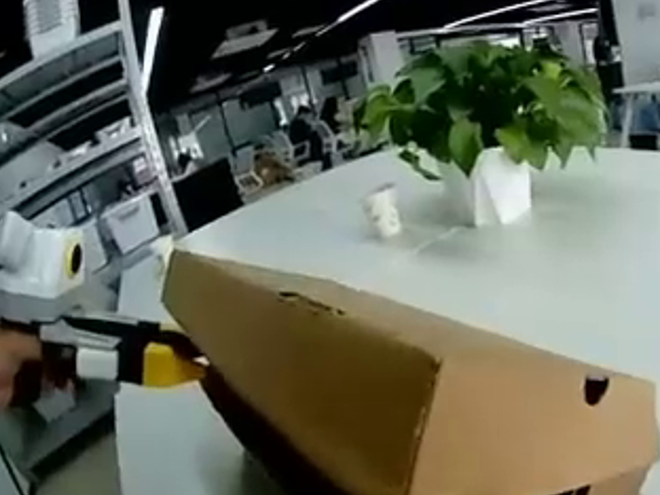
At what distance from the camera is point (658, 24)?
369.0 cm

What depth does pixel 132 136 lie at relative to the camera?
6.405ft

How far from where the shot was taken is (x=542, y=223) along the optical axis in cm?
62.9

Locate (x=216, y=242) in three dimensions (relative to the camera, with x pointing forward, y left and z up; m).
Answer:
(1.258, 0.328, 0.021)

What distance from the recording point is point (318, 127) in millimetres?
5909

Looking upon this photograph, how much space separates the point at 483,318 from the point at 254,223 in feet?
3.166

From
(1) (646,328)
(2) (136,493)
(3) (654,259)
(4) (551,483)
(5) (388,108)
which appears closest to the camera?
(4) (551,483)

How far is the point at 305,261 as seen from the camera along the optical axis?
80.2cm

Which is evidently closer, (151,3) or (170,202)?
(170,202)

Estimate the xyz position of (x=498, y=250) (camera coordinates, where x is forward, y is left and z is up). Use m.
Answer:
(0.585, -0.230, -0.003)

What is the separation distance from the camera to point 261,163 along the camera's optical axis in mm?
5598

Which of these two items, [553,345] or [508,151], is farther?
[508,151]

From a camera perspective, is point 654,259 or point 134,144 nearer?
point 654,259

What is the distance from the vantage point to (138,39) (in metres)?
4.218

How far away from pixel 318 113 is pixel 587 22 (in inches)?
154.17

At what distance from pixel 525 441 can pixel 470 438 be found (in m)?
0.022

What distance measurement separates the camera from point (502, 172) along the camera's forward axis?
2.099 feet

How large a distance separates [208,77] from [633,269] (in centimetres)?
680.2

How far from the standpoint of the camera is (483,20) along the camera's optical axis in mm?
5758

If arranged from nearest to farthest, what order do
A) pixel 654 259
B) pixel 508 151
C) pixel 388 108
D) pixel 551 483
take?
pixel 551 483 < pixel 654 259 < pixel 508 151 < pixel 388 108

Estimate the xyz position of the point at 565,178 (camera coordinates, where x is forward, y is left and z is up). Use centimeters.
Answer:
(81.4, -46.9, 15.3)

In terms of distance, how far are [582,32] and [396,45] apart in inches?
105.42

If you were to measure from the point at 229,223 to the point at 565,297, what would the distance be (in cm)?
120.5
